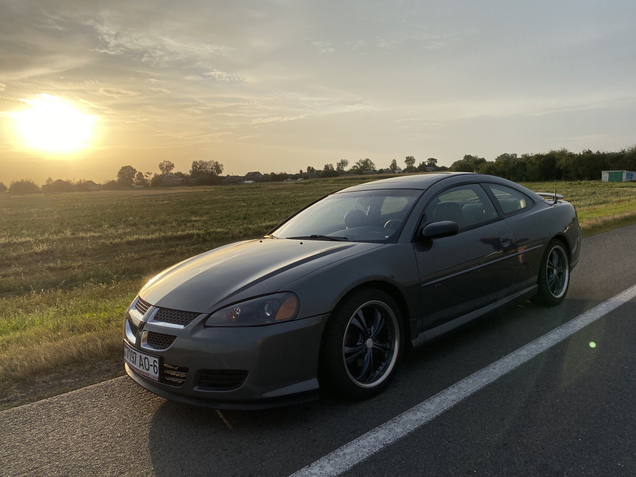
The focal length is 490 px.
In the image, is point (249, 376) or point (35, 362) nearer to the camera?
point (249, 376)

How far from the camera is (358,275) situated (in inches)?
121

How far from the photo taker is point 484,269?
4.00m

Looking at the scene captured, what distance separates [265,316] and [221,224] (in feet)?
68.2

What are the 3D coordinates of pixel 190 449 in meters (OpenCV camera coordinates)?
(-0.67, 1.11, 2.59)

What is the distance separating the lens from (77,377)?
370 cm

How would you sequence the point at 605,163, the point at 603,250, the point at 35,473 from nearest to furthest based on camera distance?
1. the point at 35,473
2. the point at 603,250
3. the point at 605,163

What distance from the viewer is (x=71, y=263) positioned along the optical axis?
46.0ft

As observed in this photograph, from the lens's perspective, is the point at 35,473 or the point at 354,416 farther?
the point at 354,416

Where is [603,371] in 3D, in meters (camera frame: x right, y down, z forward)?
(1.92, 0.90, 3.31)

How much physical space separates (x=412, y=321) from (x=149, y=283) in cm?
190

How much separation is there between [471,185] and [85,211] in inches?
1447

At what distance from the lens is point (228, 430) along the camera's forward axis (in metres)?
2.79

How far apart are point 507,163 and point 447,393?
74110 millimetres

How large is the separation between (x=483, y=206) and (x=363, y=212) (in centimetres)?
113

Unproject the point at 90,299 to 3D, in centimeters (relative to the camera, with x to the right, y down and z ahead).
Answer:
(-376, 101, 814)

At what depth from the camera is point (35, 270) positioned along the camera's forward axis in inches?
535

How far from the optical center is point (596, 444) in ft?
8.04

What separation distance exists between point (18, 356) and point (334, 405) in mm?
2807

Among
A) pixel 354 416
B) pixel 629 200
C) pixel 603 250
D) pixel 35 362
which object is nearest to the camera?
pixel 354 416

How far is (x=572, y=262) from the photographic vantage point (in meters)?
5.25

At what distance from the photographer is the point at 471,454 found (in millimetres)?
2400

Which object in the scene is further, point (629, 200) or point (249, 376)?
point (629, 200)
